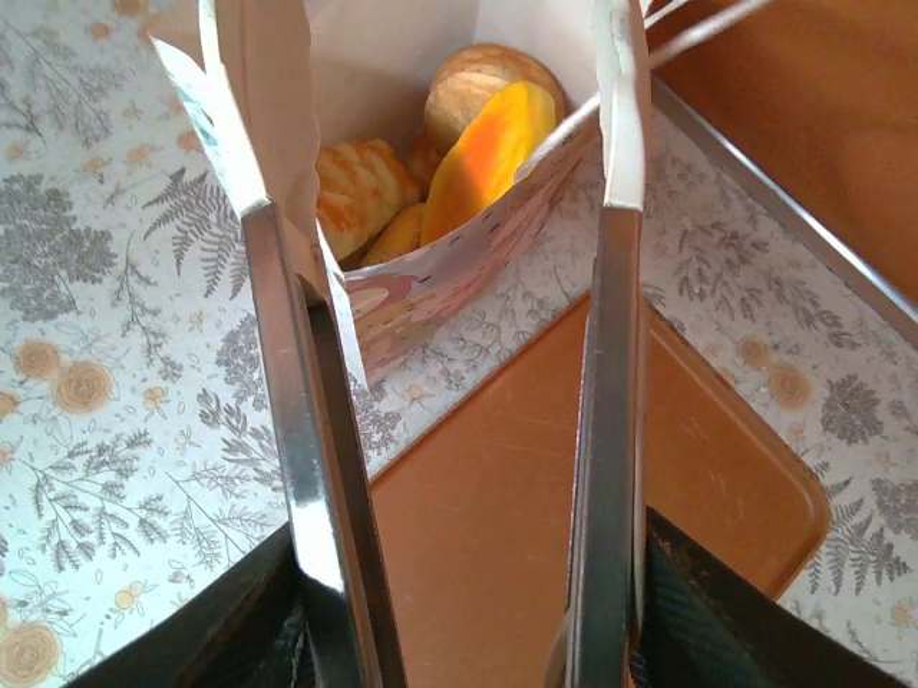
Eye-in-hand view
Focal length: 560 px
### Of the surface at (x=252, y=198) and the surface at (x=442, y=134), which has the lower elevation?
The surface at (x=442, y=134)

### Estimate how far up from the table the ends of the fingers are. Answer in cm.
33.4 centimeters

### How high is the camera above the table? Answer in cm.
43.4 centimeters

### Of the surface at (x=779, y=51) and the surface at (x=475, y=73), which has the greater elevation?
The surface at (x=475, y=73)

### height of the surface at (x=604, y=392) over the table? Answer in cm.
35.6 centimeters

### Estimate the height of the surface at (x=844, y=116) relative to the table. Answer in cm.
7.3 centimeters

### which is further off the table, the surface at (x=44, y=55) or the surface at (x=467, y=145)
The surface at (x=467, y=145)

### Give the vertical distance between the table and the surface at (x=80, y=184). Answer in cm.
0.0 centimeters

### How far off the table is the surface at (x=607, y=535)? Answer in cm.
35.7 centimeters

